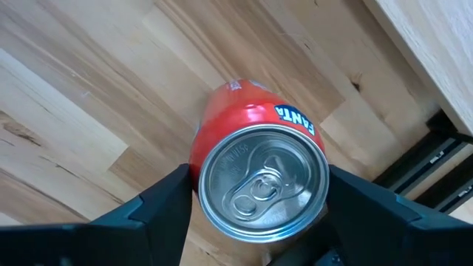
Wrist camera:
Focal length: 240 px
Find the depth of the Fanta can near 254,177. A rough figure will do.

10cm from the camera.

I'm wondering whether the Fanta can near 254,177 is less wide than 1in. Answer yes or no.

No.

